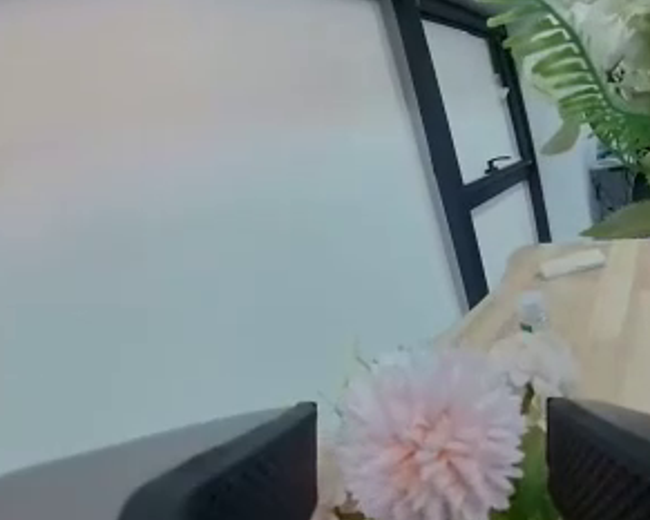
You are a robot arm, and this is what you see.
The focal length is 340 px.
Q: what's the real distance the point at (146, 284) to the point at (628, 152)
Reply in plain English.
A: They're about 0.786 m apart.
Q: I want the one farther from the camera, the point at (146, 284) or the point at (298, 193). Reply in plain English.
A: The point at (298, 193) is further away.
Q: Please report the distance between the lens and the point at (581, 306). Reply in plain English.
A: Looks like 0.532 m.
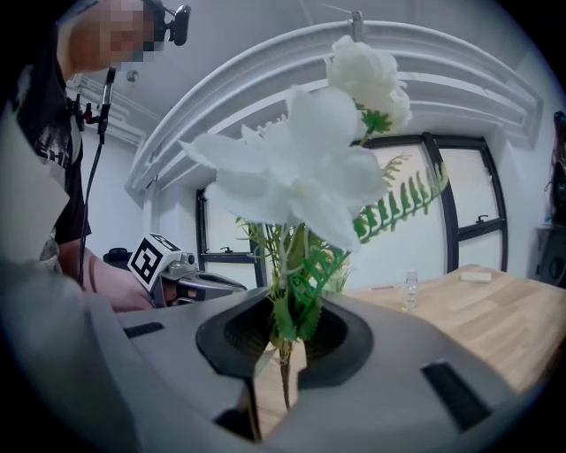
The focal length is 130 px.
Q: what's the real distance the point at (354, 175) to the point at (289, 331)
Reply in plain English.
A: They're about 0.097 m apart.
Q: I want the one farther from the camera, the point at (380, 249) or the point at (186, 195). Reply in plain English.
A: The point at (186, 195) is further away.
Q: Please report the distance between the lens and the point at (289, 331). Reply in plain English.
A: Looks like 0.071 m.
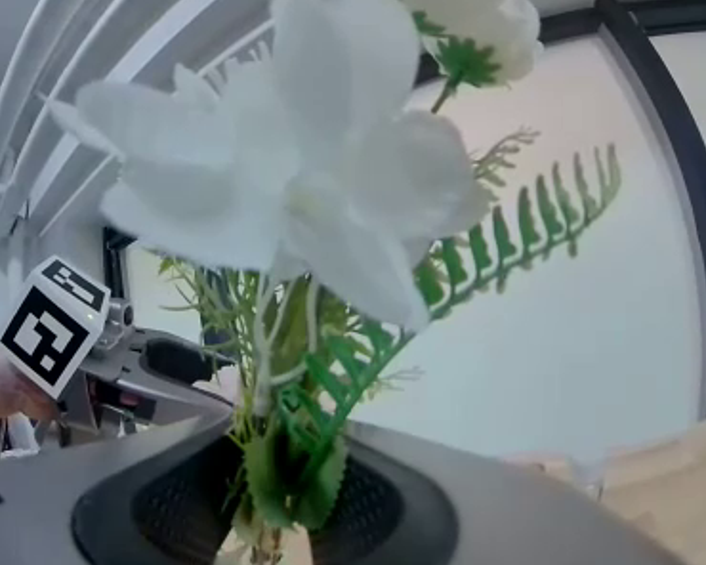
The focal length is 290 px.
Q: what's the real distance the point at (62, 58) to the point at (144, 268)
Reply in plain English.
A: They're about 1.708 m apart.
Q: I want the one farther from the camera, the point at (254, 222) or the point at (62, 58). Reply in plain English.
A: The point at (62, 58) is further away.
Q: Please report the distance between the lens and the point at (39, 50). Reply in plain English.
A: Looks like 0.393 m.
